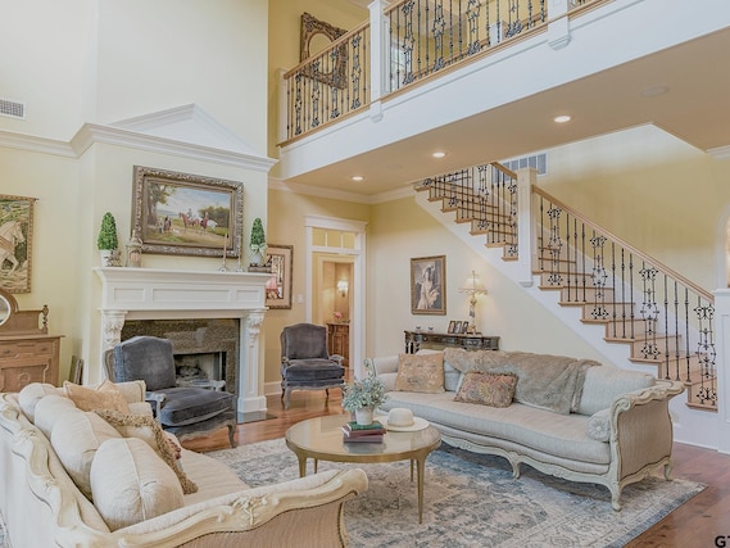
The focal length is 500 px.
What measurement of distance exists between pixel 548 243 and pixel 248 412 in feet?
15.9

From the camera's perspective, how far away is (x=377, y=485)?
3771mm

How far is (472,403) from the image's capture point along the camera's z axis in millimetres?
4480

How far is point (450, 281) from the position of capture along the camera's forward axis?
7555 millimetres

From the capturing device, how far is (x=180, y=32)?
597 cm

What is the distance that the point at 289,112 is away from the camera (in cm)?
736

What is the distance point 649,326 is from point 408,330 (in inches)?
134

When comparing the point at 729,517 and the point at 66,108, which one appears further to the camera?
the point at 66,108

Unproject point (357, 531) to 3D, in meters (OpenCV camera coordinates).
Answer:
(-0.05, 1.55, 3.04)

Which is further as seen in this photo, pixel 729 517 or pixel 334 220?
pixel 334 220

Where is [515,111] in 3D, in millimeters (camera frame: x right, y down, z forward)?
(1361, -1476, 4550)

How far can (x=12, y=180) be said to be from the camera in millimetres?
5548

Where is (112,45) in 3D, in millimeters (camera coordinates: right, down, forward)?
(-2734, -2473, 5478)

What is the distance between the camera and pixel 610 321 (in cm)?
580

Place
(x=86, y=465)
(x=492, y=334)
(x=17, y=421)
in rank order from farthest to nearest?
1. (x=492, y=334)
2. (x=17, y=421)
3. (x=86, y=465)

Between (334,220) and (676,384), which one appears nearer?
(676,384)

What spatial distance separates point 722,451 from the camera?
4.58 metres

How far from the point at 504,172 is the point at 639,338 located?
2890 millimetres

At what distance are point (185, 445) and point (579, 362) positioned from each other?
371 cm

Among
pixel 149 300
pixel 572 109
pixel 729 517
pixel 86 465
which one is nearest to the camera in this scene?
pixel 86 465

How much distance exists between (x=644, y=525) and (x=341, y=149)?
16.0ft

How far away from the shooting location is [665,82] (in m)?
3.96

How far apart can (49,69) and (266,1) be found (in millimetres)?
2785
